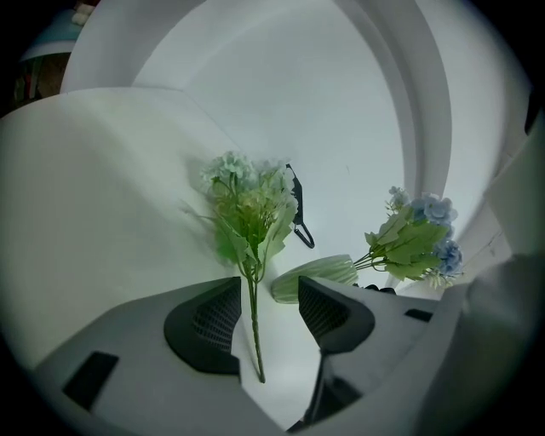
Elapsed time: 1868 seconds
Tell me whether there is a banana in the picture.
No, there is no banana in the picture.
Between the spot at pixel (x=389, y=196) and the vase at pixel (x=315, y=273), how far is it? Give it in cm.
about 70.3 centimeters
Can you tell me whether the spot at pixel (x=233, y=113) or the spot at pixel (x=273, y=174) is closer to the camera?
the spot at pixel (x=273, y=174)
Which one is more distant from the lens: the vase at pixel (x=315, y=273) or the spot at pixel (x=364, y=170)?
the spot at pixel (x=364, y=170)
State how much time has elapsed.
The elapsed time is 1868 seconds.
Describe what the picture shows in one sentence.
A gripper with two dark fingers is over a white surface where a stem of pale flowers lies beside a toppled pale green vase holding blue flowers, with a black object behind them.
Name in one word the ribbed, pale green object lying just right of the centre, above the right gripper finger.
Vase
